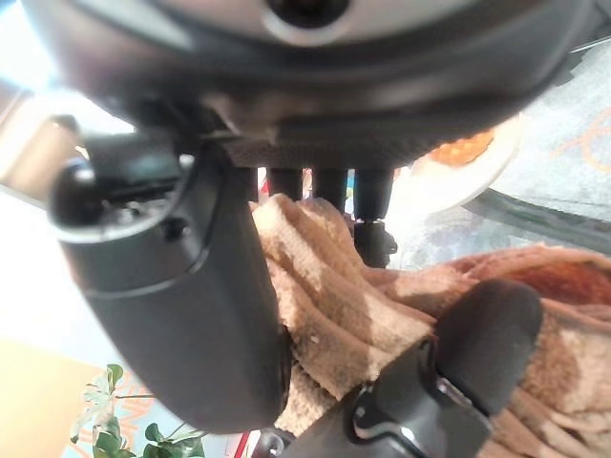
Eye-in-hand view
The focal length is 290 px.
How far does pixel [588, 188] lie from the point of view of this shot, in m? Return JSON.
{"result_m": 0.506}
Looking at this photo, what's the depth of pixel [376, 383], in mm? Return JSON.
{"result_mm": 83}
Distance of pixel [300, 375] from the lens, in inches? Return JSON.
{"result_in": 3.7}
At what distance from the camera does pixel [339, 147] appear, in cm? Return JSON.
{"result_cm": 6.5}
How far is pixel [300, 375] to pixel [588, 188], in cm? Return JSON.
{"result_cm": 66.3}
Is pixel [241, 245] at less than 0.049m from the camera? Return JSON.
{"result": false}
